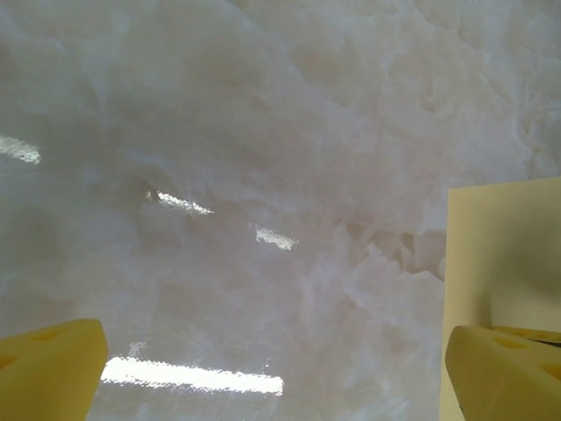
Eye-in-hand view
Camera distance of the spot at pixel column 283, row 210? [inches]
5.8 inches
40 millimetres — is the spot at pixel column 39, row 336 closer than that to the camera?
no
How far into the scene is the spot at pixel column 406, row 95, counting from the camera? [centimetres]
16.9 centimetres
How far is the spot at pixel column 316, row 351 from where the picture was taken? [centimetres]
16.5 centimetres
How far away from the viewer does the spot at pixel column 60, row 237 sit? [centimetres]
11.3 centimetres
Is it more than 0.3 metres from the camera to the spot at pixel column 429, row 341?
no
